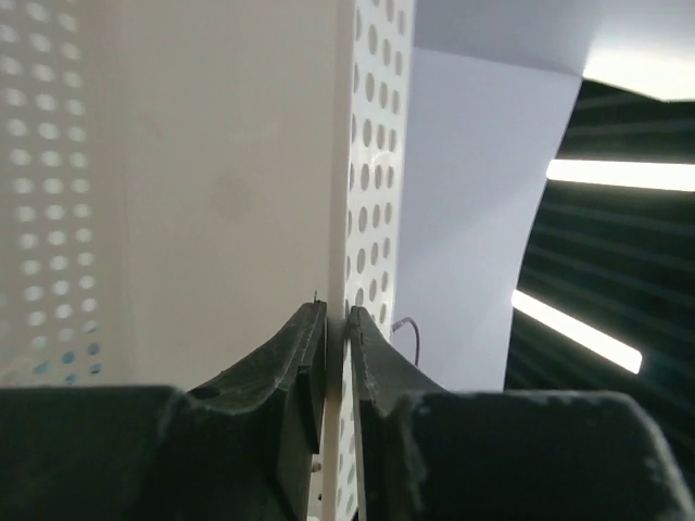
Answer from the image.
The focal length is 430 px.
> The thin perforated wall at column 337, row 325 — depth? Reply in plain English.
In this image, the depth of the thin perforated wall at column 337, row 325 is roughly 5.3 inches.
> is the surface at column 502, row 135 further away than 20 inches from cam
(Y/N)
Y
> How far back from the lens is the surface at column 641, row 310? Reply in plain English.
The surface at column 641, row 310 sits 44.9 inches from the camera.
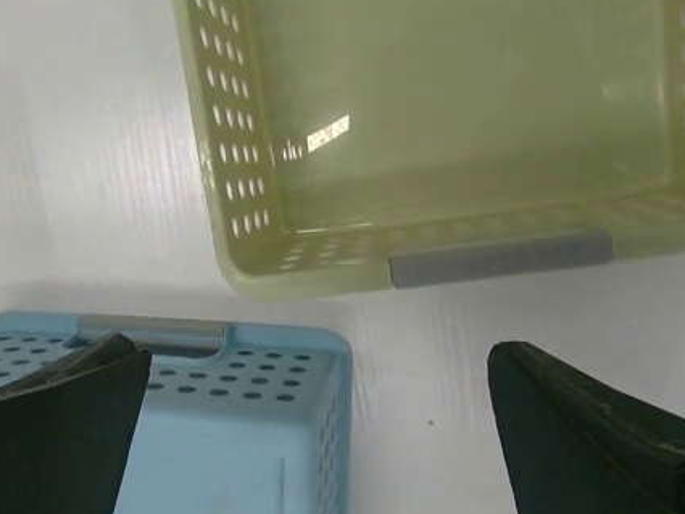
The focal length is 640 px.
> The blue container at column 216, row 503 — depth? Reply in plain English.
In this image, the depth of the blue container at column 216, row 503 is roughly 10.1 inches.
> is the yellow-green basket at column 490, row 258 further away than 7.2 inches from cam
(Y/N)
Y
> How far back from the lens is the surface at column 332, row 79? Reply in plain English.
The surface at column 332, row 79 sits 12.3 inches from the camera.
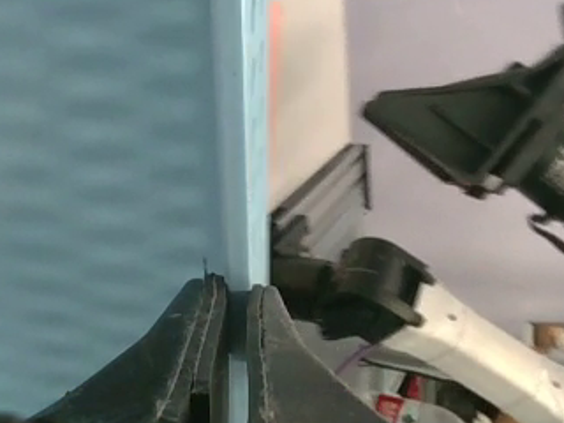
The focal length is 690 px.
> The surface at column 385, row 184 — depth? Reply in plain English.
In this image, the depth of the surface at column 385, row 184 is roughly 36.7 inches.
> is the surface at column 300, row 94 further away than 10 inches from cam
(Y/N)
Y
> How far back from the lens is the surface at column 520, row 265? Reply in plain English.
The surface at column 520, row 265 sits 35.9 inches from the camera.
